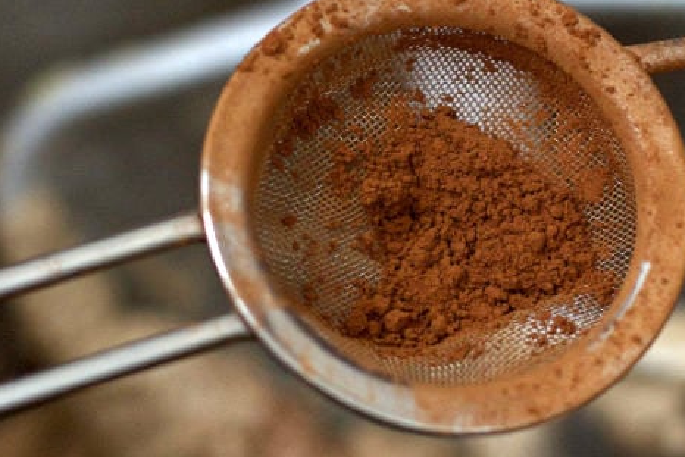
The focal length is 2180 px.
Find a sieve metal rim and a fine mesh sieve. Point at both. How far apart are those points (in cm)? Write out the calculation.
Sieve metal rim: at (499, 21), depth ≈ 31.3 cm
Fine mesh sieve: at (504, 113), depth ≈ 32.4 cm
Difference across the image ≈ 1.3 cm
Depth difference = 32.4 - 31.3 = 1.1 cm
Total distance = √(difference across the image² + depth difference²) = √(1.3² + 1.1²) = 1.7 cm
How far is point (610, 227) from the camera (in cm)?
31.5
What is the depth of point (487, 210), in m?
0.321
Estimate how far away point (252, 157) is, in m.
0.303
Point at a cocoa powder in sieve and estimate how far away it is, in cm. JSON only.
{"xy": [465, 231], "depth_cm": 32.1}
